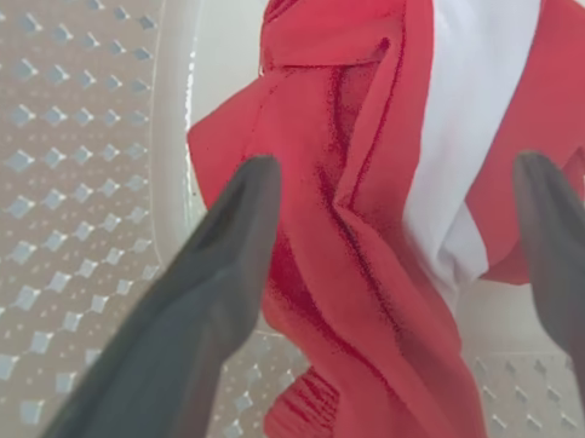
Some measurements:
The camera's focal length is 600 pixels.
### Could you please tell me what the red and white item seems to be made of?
Soft fabric

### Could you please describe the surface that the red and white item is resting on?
It is resting on a pale, smooth surface with areas of raised, diamond-shaped texture.

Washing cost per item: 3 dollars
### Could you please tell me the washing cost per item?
3 dollars

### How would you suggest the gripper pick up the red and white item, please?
Pinch a fold of it gently

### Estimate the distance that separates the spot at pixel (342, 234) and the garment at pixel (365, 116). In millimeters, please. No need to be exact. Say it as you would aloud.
thirty-four millimetres

